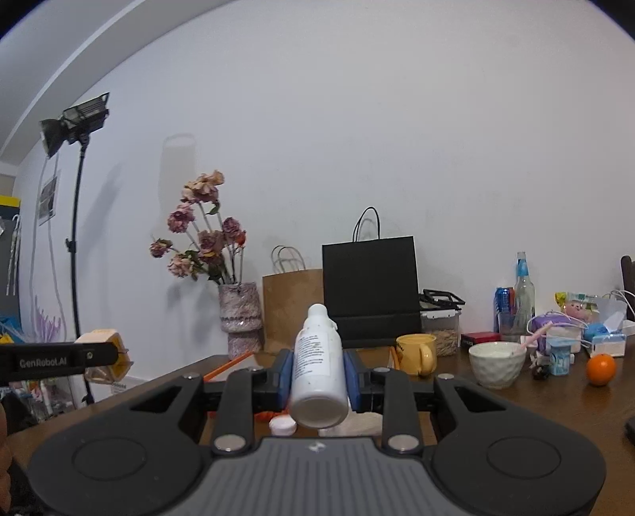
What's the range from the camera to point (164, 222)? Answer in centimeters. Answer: I'd estimate 108.1 cm.
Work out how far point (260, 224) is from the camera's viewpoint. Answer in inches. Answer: Roughly 38.1 in from the viewpoint.
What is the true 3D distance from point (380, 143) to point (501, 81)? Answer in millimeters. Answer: It comes to 573 mm.
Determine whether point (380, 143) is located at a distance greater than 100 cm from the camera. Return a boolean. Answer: False
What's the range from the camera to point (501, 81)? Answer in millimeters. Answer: 730 mm.
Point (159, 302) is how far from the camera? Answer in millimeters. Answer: About 1097 mm.
